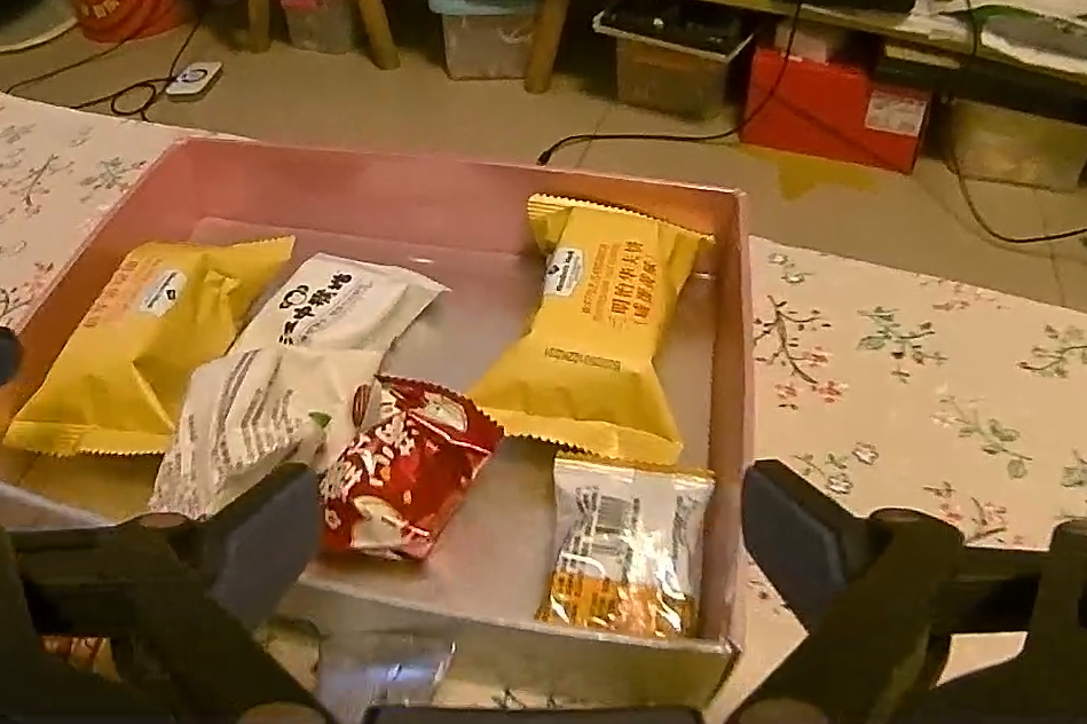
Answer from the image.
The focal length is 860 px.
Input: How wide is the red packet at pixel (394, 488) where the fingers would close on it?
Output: Looks like 3.8 centimetres.
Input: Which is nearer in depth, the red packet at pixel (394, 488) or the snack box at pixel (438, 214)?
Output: It looks like the red packet is nearer.
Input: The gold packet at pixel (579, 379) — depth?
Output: That's 27.4 centimetres.
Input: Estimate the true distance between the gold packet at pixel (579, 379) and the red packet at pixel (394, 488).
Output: It's about 6.9 centimetres.
